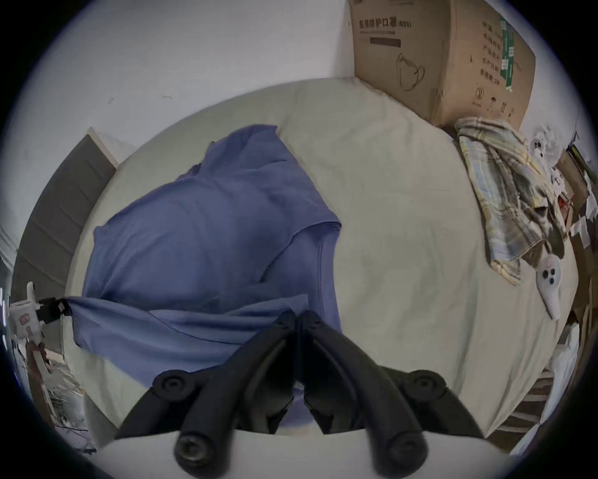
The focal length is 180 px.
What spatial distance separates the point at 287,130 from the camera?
1.070 ft

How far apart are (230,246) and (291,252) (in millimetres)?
73

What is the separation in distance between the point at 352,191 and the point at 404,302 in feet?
0.490

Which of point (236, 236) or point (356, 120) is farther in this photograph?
point (356, 120)

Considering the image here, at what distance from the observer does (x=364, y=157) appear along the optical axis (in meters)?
0.252

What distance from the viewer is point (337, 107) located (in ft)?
1.200

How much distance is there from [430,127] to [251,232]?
46.6 centimetres

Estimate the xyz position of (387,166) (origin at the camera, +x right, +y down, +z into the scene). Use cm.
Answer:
(13.7, -11.4, 23.7)

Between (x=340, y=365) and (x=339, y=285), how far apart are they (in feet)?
0.367

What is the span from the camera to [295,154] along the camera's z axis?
27.5 cm

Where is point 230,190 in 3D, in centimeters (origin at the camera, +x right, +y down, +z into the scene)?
(-9.7, -7.0, 23.3)

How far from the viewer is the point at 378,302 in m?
0.151

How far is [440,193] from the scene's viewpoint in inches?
7.87

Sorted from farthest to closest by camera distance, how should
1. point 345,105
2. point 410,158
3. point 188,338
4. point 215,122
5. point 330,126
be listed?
point 215,122
point 345,105
point 330,126
point 410,158
point 188,338

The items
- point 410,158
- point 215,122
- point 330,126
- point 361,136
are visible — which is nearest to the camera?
point 410,158

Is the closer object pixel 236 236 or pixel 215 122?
pixel 236 236

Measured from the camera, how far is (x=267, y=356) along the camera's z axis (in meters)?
0.064

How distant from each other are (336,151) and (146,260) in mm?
347

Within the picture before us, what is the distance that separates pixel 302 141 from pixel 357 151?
103 mm

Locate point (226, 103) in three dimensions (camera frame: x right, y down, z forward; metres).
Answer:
(-0.314, -0.592, 0.577)

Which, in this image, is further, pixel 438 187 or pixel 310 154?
pixel 310 154

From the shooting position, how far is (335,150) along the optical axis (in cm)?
26.9

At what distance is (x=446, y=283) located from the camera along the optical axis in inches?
5.69
